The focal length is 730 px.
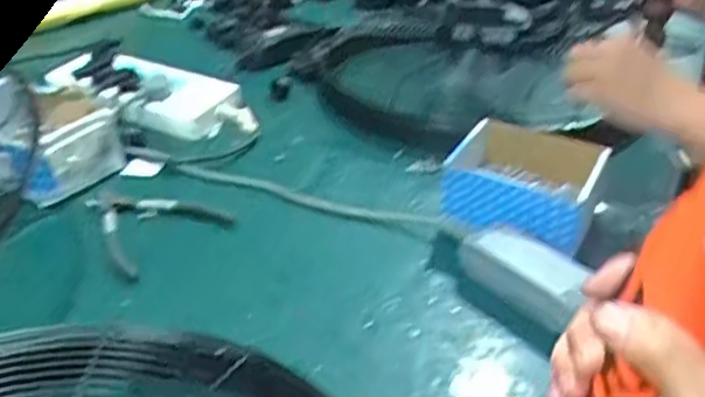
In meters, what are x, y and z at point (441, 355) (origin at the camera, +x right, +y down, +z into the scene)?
(0.069, 0.122, 0.568)

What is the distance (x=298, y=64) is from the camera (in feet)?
3.418

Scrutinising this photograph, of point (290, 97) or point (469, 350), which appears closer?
point (469, 350)

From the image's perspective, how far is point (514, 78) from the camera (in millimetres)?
928

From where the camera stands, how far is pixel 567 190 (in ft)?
2.382

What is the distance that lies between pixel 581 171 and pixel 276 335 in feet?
1.230

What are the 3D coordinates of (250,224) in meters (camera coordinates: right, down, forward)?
(-0.100, 0.026, 0.714)

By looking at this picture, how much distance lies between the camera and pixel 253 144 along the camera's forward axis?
865 mm

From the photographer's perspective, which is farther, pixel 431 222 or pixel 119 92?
pixel 119 92

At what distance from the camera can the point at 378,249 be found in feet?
2.283

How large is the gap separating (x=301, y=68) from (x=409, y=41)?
0.510ft

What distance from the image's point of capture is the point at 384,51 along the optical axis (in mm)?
1074

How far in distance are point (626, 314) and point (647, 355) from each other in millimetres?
18

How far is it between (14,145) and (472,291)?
0.451 meters

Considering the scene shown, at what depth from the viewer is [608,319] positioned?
0.314 m

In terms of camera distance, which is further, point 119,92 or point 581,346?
point 119,92

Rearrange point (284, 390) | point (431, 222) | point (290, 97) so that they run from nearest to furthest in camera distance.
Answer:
point (284, 390) < point (431, 222) < point (290, 97)

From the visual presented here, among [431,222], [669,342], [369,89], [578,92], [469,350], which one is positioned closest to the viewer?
[669,342]

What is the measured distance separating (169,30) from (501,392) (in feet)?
2.926

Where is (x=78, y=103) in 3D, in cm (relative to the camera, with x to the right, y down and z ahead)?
(-30.7, -10.7, 82.1)

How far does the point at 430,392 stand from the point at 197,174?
370 mm

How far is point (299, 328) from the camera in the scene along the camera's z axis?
0.593 m

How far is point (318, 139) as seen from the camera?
0.833m
